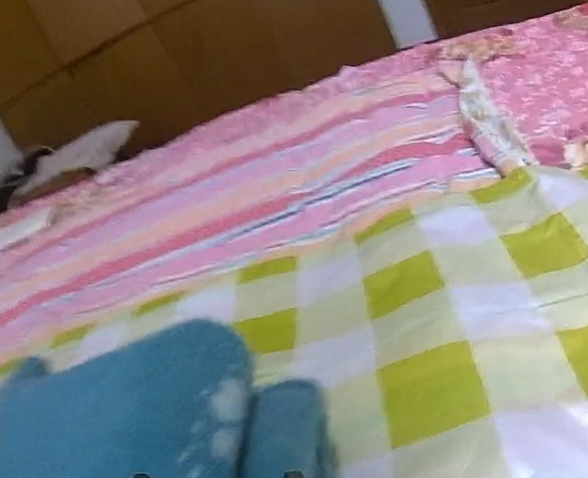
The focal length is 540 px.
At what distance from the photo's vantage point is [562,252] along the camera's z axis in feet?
1.15

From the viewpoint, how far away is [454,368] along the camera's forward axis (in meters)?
0.28

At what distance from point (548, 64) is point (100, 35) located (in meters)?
1.85

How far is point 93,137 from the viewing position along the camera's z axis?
5.219ft

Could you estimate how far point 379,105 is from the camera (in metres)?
0.78

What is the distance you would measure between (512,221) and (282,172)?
36.1cm

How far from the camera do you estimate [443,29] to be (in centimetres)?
254.9

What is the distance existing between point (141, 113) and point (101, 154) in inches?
34.05

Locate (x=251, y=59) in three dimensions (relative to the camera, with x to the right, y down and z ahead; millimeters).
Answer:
(-150, -740, 2123)

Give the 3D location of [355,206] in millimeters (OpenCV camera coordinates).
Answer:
(61, -33, 535)

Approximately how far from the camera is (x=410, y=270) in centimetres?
39.0

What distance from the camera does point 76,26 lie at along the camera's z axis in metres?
2.02

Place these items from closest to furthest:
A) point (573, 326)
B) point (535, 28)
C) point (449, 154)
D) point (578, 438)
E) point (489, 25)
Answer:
1. point (578, 438)
2. point (573, 326)
3. point (449, 154)
4. point (535, 28)
5. point (489, 25)

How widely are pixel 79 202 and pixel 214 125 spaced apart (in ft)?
1.10

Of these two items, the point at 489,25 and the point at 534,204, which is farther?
the point at 489,25

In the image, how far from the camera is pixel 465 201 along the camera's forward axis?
456 mm

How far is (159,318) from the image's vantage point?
48.1 centimetres

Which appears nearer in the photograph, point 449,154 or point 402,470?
point 402,470

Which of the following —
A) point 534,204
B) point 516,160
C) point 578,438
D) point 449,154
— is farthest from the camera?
point 449,154

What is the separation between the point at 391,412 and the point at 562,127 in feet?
1.36

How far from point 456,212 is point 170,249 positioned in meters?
0.34

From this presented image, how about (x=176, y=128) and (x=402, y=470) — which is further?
(x=176, y=128)

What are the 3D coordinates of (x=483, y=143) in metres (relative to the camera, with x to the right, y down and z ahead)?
(0.196, -0.104, 0.532)
